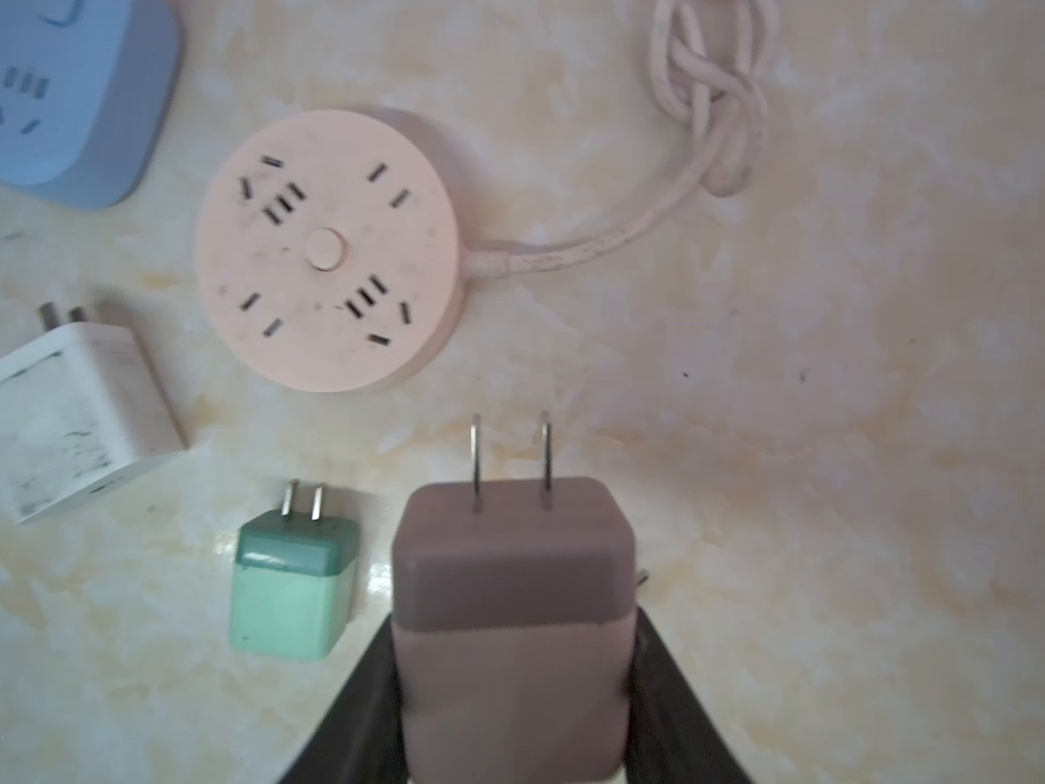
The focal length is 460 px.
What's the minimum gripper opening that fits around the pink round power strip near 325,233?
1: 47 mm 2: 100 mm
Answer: 2: 100 mm
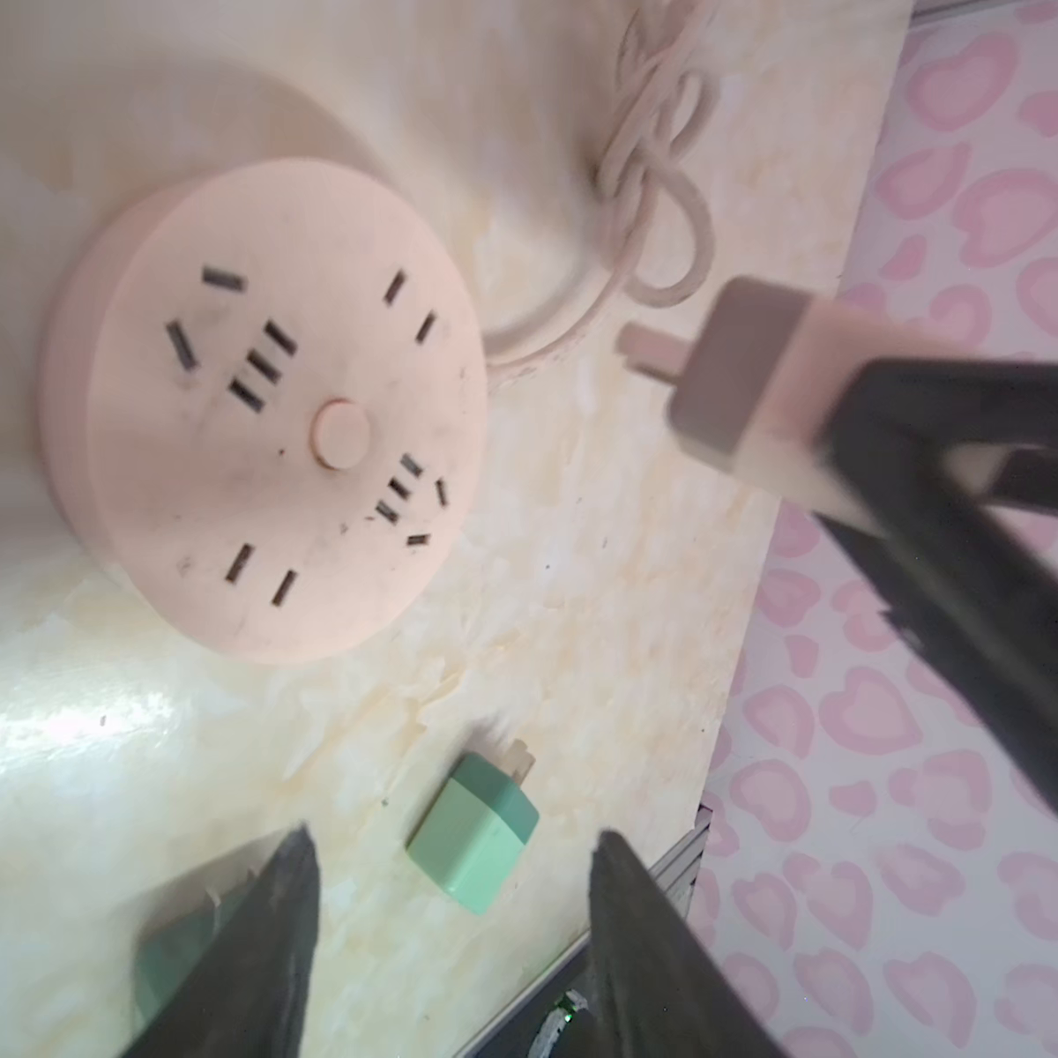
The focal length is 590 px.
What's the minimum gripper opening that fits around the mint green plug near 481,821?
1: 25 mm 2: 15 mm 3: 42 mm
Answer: 3: 42 mm
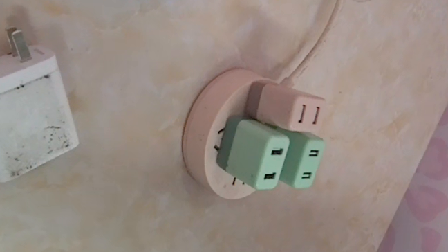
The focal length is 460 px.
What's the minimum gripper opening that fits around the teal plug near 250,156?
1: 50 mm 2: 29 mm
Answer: 1: 50 mm
